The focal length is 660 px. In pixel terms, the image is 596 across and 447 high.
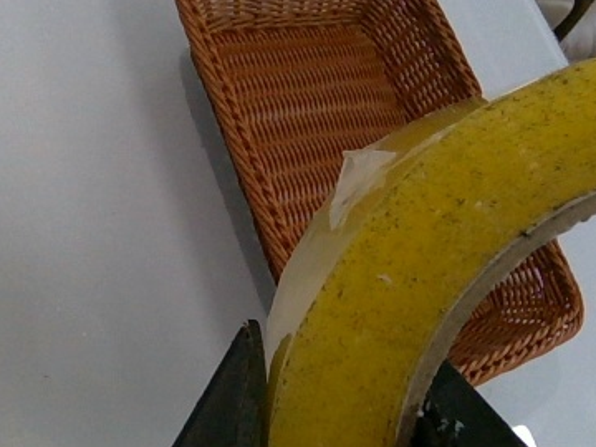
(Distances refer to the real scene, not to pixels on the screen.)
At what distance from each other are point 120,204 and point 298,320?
1.185 feet

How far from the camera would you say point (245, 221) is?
463 millimetres

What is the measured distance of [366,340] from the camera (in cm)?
7.8

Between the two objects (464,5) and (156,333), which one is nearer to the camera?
(156,333)

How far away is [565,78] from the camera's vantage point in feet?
0.258

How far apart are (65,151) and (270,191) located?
13.8 centimetres

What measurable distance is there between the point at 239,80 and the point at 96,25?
0.112 meters

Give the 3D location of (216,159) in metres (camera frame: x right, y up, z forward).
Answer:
(-0.059, 0.046, 0.473)

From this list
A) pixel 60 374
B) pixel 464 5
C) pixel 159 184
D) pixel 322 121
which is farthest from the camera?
pixel 464 5

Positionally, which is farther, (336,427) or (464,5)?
(464,5)

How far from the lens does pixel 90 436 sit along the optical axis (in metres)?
0.355

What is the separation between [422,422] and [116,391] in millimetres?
322

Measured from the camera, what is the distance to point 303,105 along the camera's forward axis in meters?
0.520

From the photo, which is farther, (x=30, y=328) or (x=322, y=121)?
(x=322, y=121)

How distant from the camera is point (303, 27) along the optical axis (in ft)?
1.839

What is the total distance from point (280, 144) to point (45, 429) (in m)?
0.254

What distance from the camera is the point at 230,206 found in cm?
46.1

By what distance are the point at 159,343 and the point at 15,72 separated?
0.203 meters

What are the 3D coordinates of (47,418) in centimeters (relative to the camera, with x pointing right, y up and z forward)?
(-13.5, -10.5, 34.9)

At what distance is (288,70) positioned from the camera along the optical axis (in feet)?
1.733

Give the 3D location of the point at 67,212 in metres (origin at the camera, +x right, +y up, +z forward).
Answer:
(-0.144, 0.007, 0.403)

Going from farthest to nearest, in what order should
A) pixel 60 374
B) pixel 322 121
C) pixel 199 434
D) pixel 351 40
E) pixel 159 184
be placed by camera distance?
1. pixel 351 40
2. pixel 322 121
3. pixel 159 184
4. pixel 60 374
5. pixel 199 434

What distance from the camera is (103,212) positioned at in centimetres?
41.5
